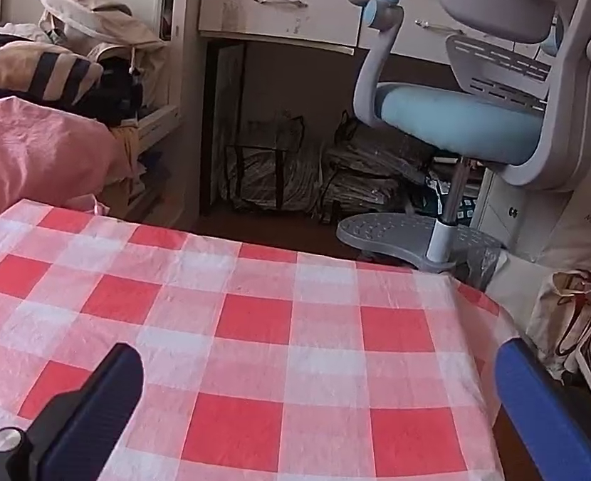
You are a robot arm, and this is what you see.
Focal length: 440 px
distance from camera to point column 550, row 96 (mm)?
About 500 mm.

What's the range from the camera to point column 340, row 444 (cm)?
About 24.2 cm.

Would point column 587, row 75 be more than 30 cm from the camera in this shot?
Yes.

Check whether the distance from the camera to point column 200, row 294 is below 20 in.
Yes.

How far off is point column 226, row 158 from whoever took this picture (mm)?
About 1368 mm.

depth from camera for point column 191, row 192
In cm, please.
About 128.0 cm.

